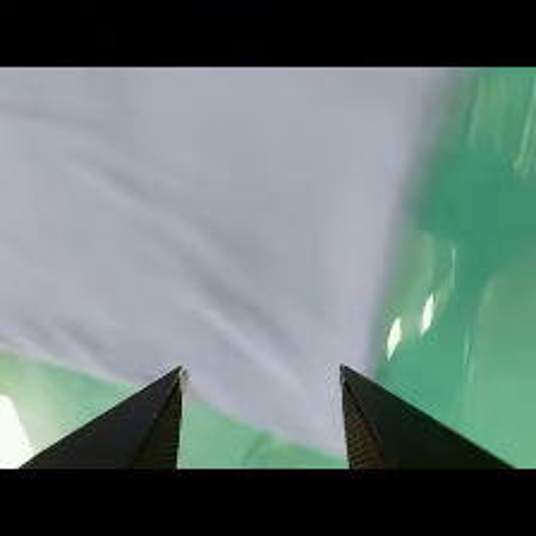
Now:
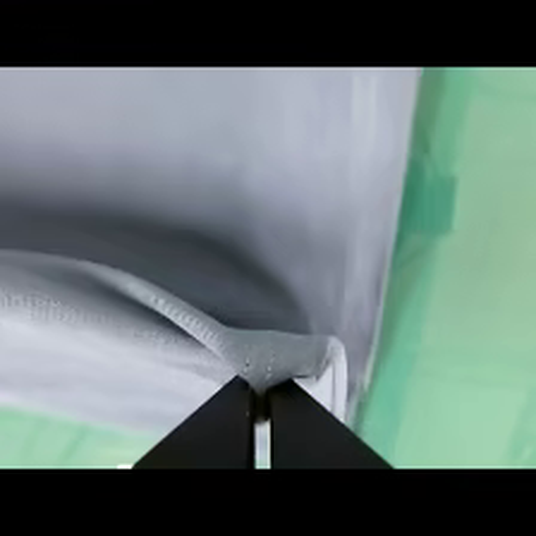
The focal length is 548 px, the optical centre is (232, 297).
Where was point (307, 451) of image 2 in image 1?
on the gripper
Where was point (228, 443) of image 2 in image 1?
on the gripper
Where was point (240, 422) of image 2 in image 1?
on the gripper
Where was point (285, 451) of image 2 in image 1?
on the gripper
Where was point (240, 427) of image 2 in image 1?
on the gripper
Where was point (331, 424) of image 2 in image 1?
on the gripper
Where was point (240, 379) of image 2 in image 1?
on the gripper
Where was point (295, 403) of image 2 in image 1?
on the gripper
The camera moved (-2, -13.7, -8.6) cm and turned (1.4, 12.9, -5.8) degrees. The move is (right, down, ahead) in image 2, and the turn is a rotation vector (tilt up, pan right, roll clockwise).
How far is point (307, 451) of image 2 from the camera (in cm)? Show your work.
In image 1: it moves with the camera, so can't triangulate
Depth by eye ≈ 11.1 cm
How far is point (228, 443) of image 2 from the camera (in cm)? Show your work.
In image 1: it moves with the camera, so can't triangulate
Depth by eye ≈ 11.5 cm
